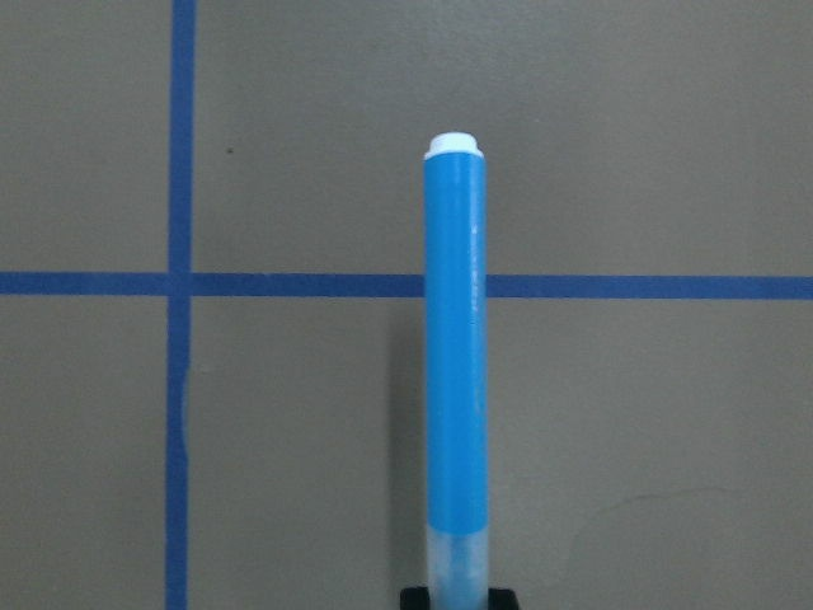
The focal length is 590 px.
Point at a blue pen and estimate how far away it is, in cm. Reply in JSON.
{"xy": [452, 162], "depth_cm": 13.1}
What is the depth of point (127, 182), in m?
0.252
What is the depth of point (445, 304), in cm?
13.3
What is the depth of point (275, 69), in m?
0.249
